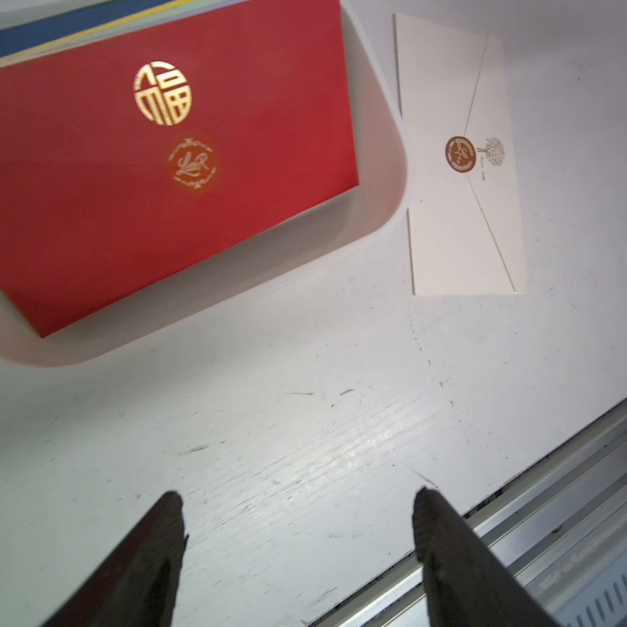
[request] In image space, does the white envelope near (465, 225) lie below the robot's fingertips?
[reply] No.
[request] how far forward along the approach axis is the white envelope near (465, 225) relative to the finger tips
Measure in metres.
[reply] 0.224 m in the pointing direction.
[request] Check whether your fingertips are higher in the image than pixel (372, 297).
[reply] No.
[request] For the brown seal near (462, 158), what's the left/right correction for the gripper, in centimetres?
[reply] Roughly 12.9 cm to the right for the brown seal near (462, 158).
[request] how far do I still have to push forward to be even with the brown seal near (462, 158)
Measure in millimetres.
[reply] Around 254 mm to go.
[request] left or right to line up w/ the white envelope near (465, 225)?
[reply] Should be right.
